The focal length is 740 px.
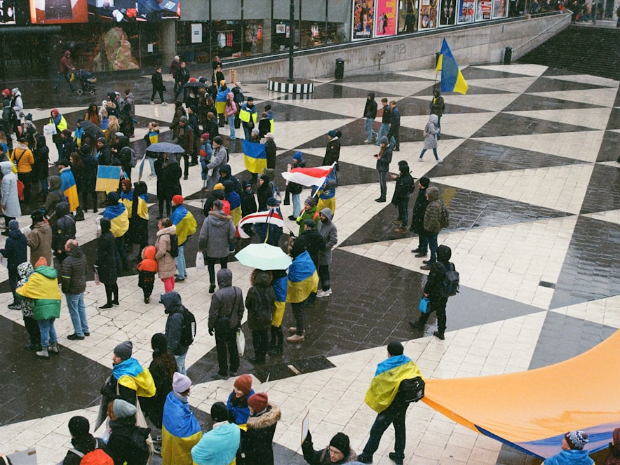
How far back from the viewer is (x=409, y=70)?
38.0 meters

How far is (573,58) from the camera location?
40.3 m

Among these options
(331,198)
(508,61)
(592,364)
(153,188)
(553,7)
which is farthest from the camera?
(553,7)

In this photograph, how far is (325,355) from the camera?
10761mm

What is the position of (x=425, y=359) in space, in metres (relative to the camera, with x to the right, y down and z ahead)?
(1.68, 1.85, 10.79)

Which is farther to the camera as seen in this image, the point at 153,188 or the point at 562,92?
the point at 562,92

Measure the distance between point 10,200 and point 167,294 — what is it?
6.12m

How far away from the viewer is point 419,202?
1373 cm

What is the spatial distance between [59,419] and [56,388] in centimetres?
74

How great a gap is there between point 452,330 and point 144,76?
2262cm

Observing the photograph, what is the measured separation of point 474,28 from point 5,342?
3603 centimetres

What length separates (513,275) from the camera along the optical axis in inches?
545

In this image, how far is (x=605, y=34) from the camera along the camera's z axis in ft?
140

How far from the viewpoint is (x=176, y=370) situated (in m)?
8.35

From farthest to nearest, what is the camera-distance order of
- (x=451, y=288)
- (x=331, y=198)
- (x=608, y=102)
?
(x=608, y=102) > (x=331, y=198) > (x=451, y=288)

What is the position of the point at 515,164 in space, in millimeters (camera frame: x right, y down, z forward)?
(5842, -1938, 21162)

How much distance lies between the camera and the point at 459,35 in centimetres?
4025

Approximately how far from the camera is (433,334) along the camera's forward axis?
11.5 meters

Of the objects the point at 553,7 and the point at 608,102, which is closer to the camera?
the point at 608,102

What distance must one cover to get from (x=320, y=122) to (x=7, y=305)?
14541 mm

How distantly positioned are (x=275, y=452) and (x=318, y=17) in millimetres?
30385

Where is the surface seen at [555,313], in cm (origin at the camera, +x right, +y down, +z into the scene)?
(411, 135, 1248)

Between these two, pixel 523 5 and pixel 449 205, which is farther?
pixel 523 5
